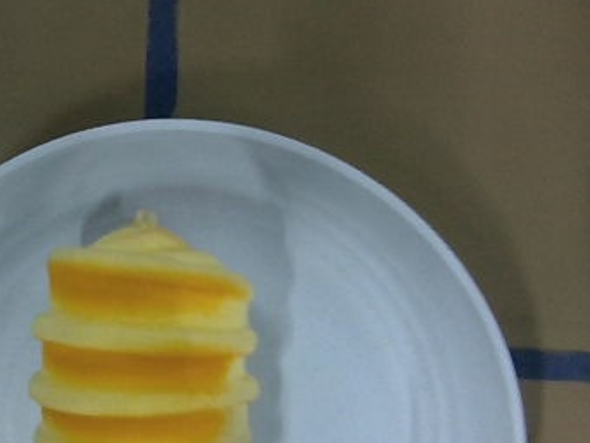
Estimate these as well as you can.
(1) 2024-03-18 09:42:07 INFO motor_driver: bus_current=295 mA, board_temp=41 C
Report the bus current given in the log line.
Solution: The bus current is 295 mA.
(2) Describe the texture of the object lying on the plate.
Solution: Ridged, with raised bands
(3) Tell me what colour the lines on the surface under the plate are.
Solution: The lines are dark blue.
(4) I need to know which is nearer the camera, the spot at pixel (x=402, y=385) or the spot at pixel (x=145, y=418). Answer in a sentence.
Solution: In the comparison between the spot at pixel (x=402, y=385) and the spot at pixel (x=145, y=418), the closer to the camera is the spot at pixel (x=145, y=418).
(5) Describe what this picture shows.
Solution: A yellow, ridged object sits on a pale round plate, on a brown surface marked with dark blue lines.
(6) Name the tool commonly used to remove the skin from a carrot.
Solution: A vegetable peeler
